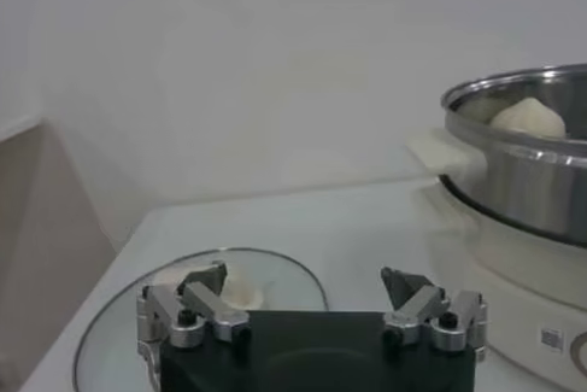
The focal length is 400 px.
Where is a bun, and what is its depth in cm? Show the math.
Pixel: (527, 118)
Edge pixels: (502, 110), (563, 123)
Span in pixels = sqrt((563 - 502)^2 + (123 - 110)^2) = 62 px
Actual span ≈ 6.4 cm
Depth = focal length * actual span / span in pixels = 400 * 6.4 / 62 = 41.3 cm
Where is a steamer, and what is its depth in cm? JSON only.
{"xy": [579, 181], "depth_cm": 25.3}
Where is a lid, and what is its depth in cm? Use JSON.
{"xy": [289, 285], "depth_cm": 51.1}
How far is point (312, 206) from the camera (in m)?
0.695
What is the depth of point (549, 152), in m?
0.260
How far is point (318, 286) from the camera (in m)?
0.501
